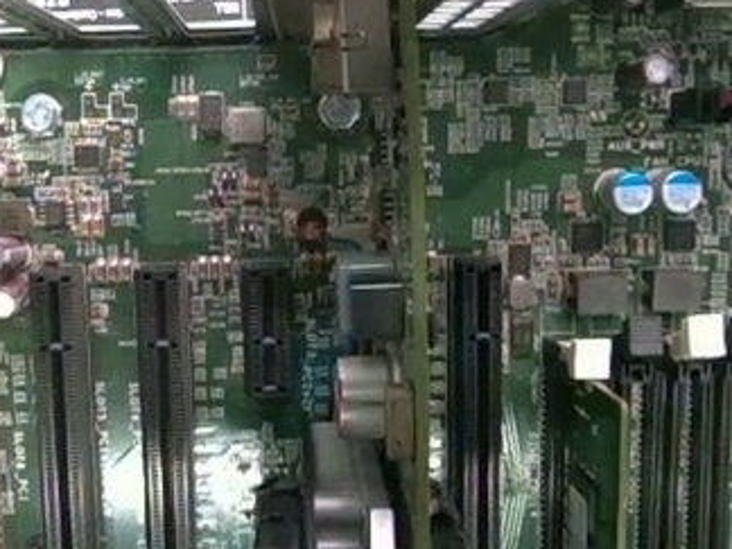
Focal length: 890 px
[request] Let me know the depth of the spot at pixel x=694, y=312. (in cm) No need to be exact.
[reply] It's about 18 centimetres away.
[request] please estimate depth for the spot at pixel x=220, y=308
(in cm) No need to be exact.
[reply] It's about 18 centimetres away.
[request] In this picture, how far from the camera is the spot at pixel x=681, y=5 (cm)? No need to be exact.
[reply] The camera is 16 centimetres from the spot at pixel x=681, y=5.
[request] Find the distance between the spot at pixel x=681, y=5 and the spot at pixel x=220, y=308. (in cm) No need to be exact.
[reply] Around 10 centimetres.
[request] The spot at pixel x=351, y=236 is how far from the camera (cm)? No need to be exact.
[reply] Close to 18 centimetres.
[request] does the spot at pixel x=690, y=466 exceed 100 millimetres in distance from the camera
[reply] yes
